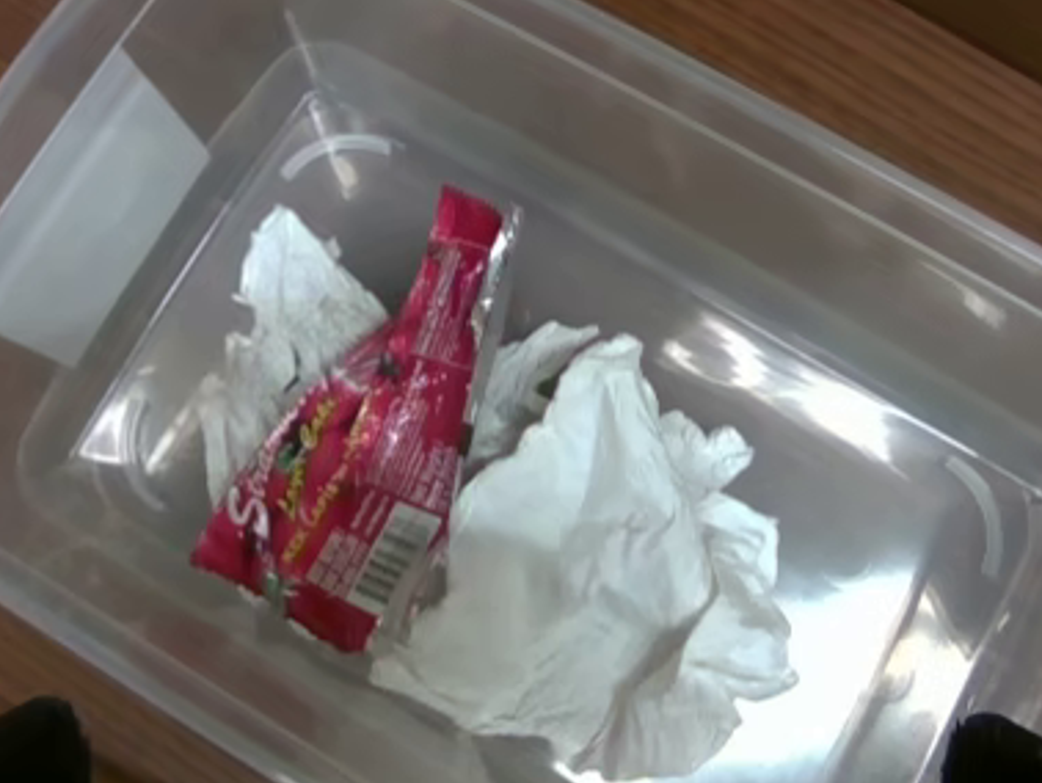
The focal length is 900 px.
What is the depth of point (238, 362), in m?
0.288
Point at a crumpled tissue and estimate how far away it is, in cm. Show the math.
Pixel: (596, 569)
Opposite edges: (506, 735), (746, 443)
Size in pixels = √((746 - 506)² + (735 - 443)²) = 378 px
Physical size ≈ 11.5 cm
Distance from the camera = focal length × physical size / size in pixels = 900 × 11.5 / 378 = 27.4 cm
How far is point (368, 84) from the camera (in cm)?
30.9
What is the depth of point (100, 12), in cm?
21.6
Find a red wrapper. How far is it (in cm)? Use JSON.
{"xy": [368, 445], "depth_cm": 26.7}
